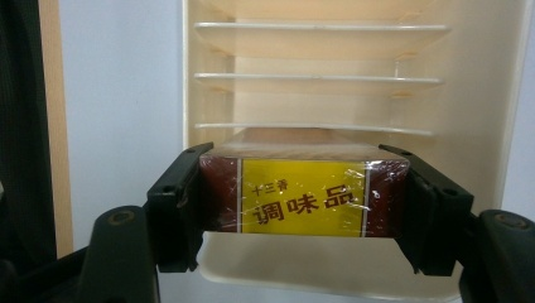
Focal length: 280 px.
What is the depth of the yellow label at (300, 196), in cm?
7.0
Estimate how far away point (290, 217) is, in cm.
6.8
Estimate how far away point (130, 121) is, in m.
0.211
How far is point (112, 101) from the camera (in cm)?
21.0
